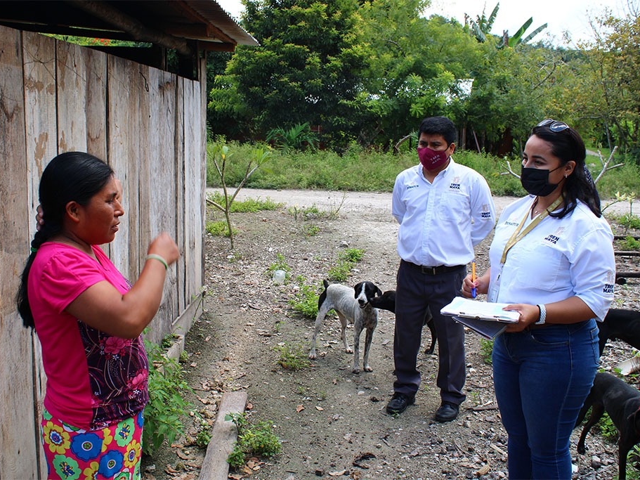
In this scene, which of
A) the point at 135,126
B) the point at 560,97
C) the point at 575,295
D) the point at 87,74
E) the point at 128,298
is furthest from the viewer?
the point at 560,97

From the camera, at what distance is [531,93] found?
2514 cm

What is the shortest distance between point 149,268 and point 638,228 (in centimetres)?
1225

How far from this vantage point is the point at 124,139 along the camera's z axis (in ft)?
13.6

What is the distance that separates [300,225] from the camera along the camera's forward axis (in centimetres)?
1142

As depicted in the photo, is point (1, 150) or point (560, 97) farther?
point (560, 97)

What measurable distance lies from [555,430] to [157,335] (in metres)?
3.28

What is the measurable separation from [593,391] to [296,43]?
2228 centimetres

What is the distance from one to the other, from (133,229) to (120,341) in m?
2.36

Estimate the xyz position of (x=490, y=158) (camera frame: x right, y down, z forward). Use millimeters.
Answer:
(6631, -3166, 23278)

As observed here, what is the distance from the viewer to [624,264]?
31.3ft

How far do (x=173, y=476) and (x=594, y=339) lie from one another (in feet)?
8.72

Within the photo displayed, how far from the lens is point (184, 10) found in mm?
4279

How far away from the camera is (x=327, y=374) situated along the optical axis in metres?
5.53

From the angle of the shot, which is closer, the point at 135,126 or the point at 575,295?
the point at 575,295

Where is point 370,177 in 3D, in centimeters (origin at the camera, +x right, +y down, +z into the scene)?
(162, -200, 1918)

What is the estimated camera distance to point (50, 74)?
308 cm

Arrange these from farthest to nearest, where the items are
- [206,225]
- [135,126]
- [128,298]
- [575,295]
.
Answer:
[206,225]
[135,126]
[575,295]
[128,298]

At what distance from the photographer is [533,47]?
34.4 metres

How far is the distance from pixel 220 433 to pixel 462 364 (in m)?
1.90

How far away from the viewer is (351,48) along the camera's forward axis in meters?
24.3

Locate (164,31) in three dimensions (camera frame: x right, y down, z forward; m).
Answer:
(-1.32, -1.77, 5.07)

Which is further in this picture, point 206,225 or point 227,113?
point 227,113
